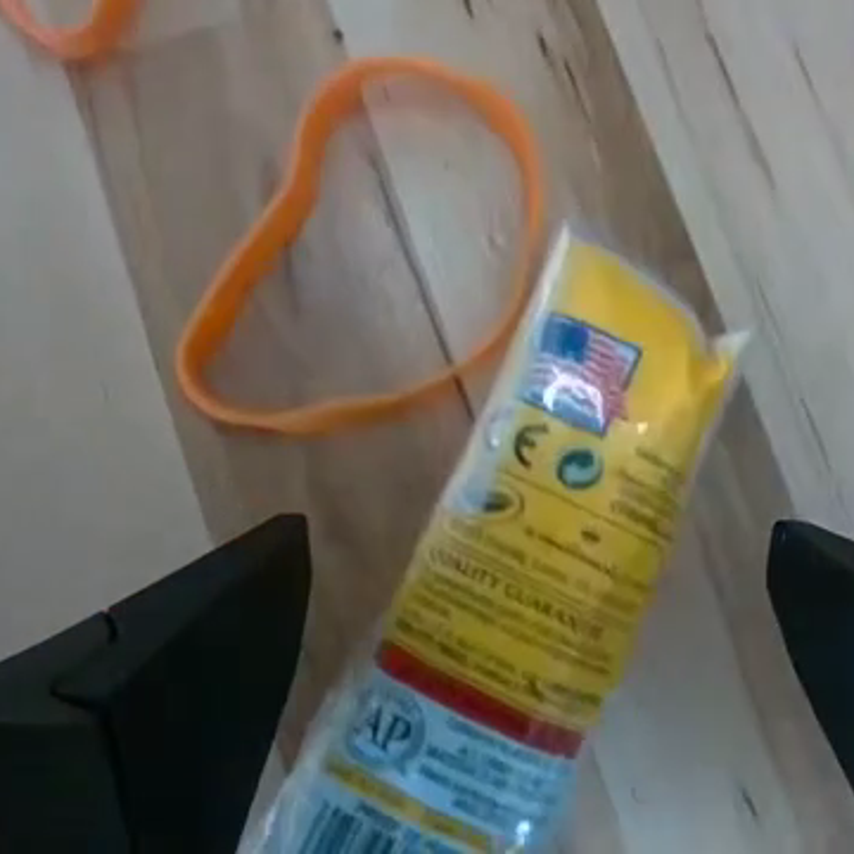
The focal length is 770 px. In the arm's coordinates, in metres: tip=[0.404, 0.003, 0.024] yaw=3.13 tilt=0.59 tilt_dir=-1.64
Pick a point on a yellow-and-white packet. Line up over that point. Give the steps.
Yellow-and-white packet: at (525, 558)
Spot straight below the gripper: (543, 566)
Offset right in the image ≈ -0.004 m
Offset up in the image ≈ 0.000 m
Image right, in the arm's axes = (cos(yaw), sin(yaw)) = (cos(3.13), sin(3.13)) = (-1.000, 0.012)
Image up, in the arm's axes = (-sin(yaw), cos(yaw)) = (-0.012, -1.000)
Move = offset right * image right + offset up * image up = -0.004 * (-1.000, 0.012) + 0.000 * (-0.012, -1.000) = (0.004, 0.000) m
New position = tip + move = (0.404, 0.003) + (0.004, 0.000) = (0.408, 0.003) m
Distance to move = sqrt(0.004^2 + 0.000^2) = 0.004 m
Lined up to begin with (within 0.02 m)? 0.004 < 0.02, so yes
